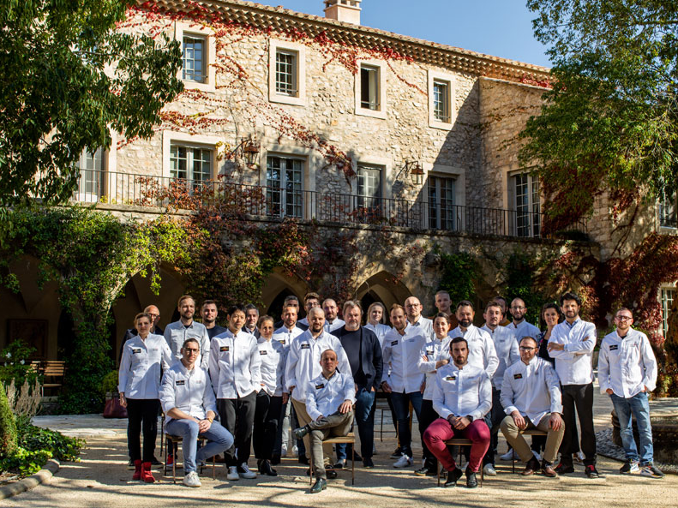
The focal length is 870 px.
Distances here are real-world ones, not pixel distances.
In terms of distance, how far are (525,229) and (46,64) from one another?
1486 centimetres

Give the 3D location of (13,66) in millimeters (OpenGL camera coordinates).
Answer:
(-3671, 2116, -9866)

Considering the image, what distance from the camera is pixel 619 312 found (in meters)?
8.86

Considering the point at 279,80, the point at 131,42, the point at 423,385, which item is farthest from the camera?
the point at 279,80

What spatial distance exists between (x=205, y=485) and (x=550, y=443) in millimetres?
3220

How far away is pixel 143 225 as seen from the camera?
1642 centimetres

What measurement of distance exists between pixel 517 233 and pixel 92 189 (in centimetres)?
1064

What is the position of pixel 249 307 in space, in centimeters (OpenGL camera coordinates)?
(-93, -56, -915)

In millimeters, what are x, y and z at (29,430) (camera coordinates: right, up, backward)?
(-3382, -1930, -9566)

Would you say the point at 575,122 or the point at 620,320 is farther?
the point at 575,122

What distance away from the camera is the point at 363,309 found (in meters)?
23.1

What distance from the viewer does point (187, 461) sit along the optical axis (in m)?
7.83

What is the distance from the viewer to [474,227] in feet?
73.7

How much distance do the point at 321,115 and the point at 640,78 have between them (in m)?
7.40

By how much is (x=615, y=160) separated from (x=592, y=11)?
323 centimetres

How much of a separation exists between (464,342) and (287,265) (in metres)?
9.96

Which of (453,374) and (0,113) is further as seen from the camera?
(0,113)

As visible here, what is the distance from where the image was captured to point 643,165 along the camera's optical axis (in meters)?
17.1

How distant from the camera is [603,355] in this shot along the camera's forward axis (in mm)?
8905

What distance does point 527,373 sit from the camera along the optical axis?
27.5ft

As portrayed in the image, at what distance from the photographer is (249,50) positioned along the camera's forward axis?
1993 centimetres

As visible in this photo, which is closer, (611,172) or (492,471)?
(492,471)

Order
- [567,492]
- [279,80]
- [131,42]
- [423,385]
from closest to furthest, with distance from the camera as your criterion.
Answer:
1. [567,492]
2. [423,385]
3. [131,42]
4. [279,80]
